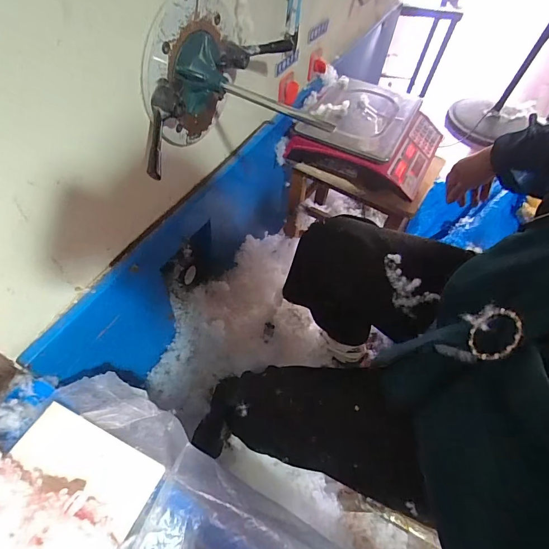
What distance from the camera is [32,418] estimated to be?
0.45m

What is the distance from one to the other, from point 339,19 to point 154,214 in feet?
2.79

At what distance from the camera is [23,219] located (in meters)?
0.39

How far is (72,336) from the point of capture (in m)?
0.51

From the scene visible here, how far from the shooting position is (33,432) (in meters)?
0.43

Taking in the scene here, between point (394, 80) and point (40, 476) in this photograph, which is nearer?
point (40, 476)

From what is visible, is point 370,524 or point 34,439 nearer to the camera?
point 34,439

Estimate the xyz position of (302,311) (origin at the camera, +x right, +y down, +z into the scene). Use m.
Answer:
(0.072, 0.094, 0.898)

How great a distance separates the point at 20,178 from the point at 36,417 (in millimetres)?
299

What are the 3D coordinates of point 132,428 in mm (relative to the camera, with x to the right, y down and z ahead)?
(-193, 210, 482)

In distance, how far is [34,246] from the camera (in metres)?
0.42

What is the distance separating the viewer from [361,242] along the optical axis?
0.63 m

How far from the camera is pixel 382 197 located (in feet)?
2.73

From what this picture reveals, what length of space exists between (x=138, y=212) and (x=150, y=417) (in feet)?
1.03

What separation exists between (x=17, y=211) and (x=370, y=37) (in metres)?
1.28

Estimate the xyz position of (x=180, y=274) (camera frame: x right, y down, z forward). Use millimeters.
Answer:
(-204, 1, 770)

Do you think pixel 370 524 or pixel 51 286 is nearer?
pixel 51 286

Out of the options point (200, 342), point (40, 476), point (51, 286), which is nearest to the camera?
point (40, 476)

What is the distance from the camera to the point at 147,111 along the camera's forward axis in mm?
472

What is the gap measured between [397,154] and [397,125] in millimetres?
84

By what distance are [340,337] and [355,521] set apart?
425 millimetres

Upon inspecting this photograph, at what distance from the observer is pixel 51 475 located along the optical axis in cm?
40.8

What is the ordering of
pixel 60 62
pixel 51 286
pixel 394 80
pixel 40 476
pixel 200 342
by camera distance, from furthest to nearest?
1. pixel 394 80
2. pixel 200 342
3. pixel 51 286
4. pixel 40 476
5. pixel 60 62
